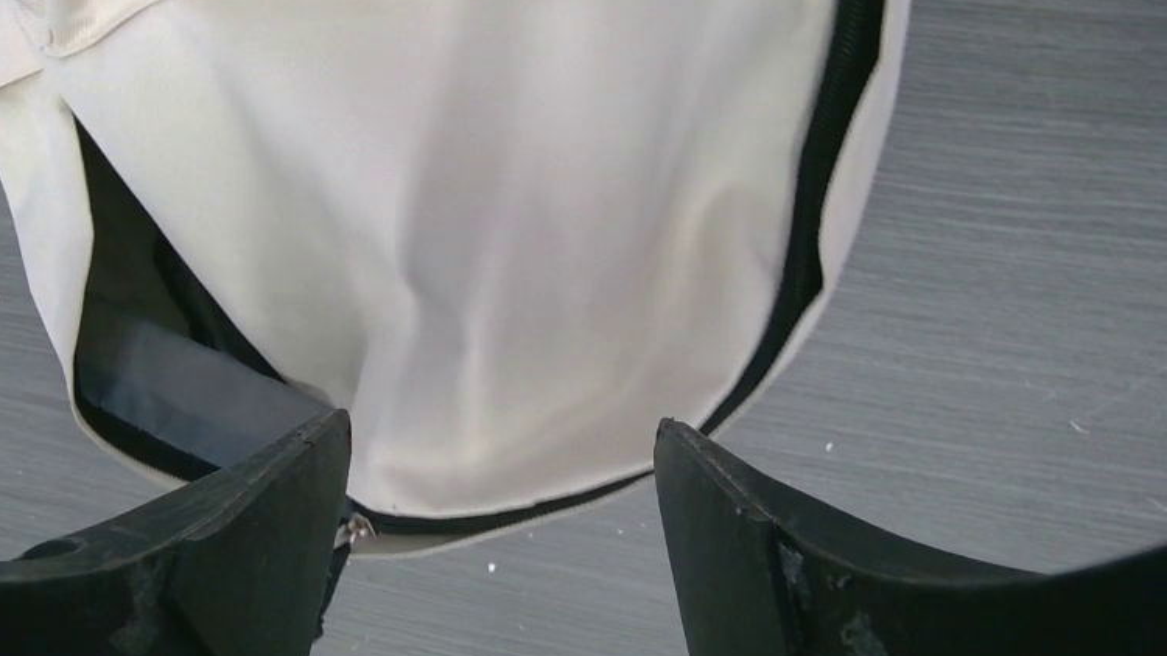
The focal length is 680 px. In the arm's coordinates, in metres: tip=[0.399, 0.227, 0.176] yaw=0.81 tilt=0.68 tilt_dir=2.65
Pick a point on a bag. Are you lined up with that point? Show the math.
Bag: pixel (459, 207)
Where the gripper would land, going straight down: (546, 362)
Gap right in the picture ≈ -0.027 m
Gap up in the picture ≈ 0.049 m
Picture right, in the arm's axes = (cos(yaw), sin(yaw)) = (cos(0.81), sin(0.81)) = (0.689, 0.724)
Picture up, in the arm's axes = (-sin(yaw), cos(yaw)) = (-0.724, 0.689)
Move = gap right · picture right + gap up · picture up = -0.027 · (0.689, 0.724) + 0.049 · (-0.724, 0.689) = (-0.054, 0.014) m
Target = tip + move = (0.399, 0.227) + (-0.054, 0.014) = (0.345, 0.241) m
Distance to move = √((-0.054)² + 0.014²) = 0.056 m
Lined up (within 0.02 m)? 0.056 ≥ 0.02, so no
